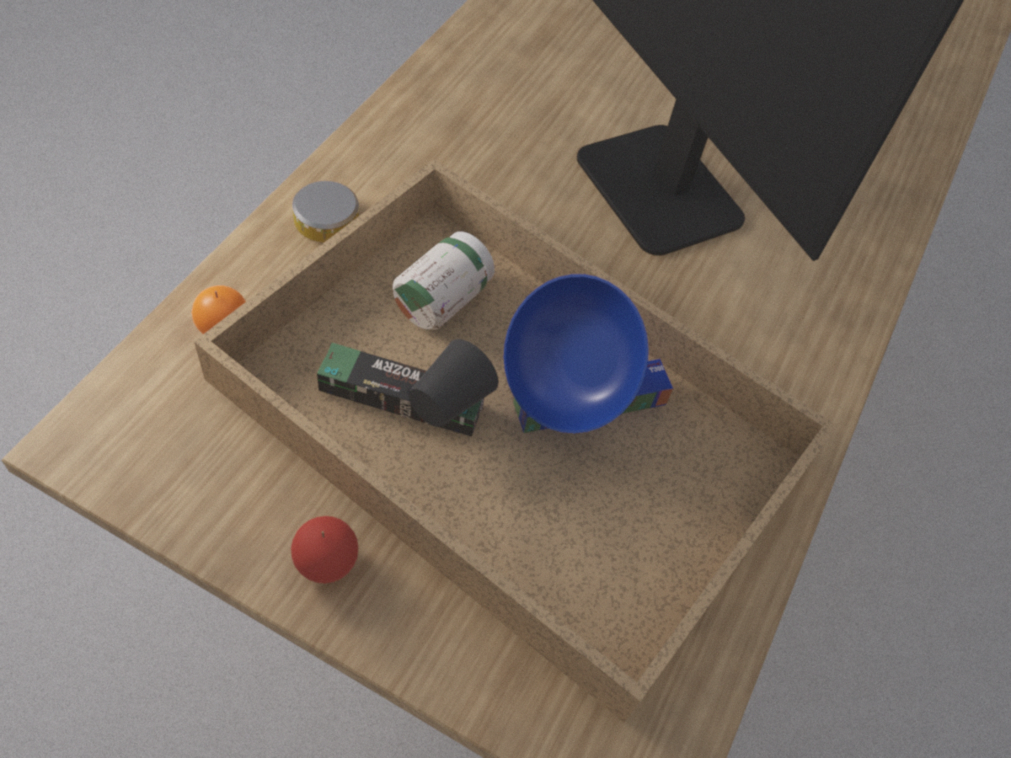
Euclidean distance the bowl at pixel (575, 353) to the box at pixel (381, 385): 0.224m
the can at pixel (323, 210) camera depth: 1.238m
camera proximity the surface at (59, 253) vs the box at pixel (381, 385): The box at pixel (381, 385)
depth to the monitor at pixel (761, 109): 1.113m
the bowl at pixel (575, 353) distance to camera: 1.103m
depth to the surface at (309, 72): 2.489m
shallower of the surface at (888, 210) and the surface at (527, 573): The surface at (527, 573)
